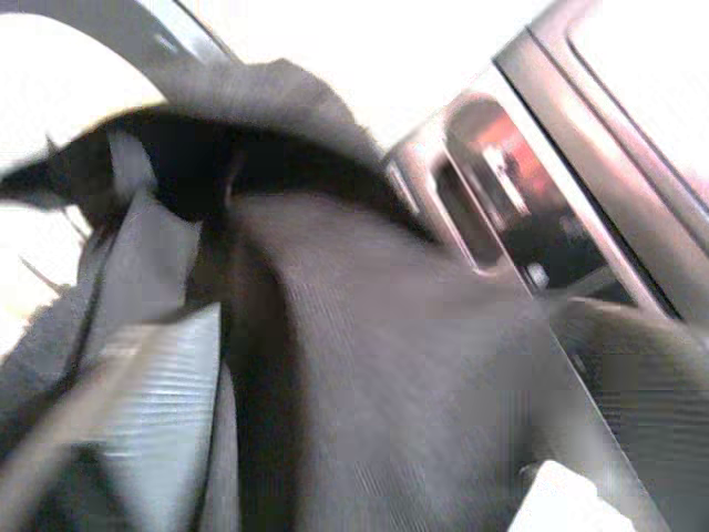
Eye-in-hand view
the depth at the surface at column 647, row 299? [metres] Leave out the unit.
0.256
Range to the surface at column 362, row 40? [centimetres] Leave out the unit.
34.2
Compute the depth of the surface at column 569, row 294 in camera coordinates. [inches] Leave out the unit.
11.2
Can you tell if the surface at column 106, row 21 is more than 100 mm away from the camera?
Yes.
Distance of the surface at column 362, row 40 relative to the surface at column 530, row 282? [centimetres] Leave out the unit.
22.6
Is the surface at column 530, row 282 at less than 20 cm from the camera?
No.
